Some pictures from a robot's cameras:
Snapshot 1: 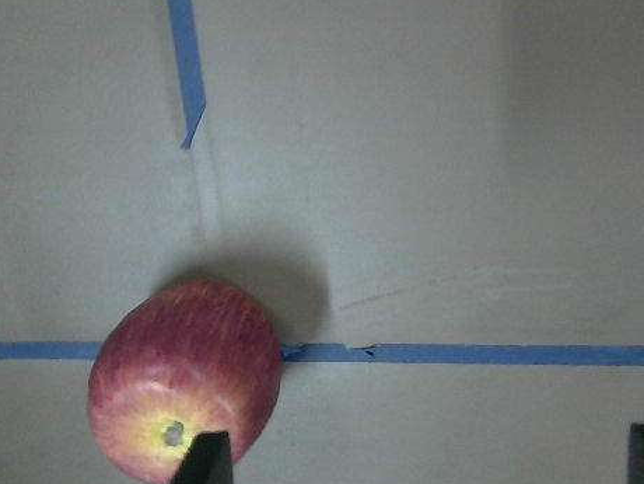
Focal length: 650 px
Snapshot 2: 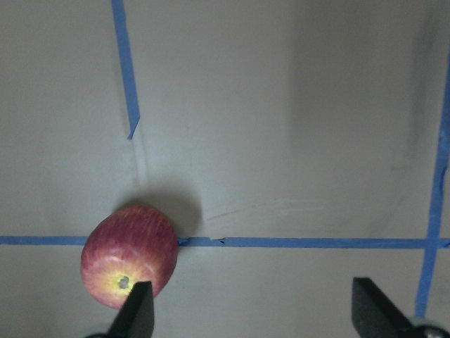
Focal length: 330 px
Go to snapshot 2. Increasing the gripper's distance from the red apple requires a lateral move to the right.
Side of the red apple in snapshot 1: left.
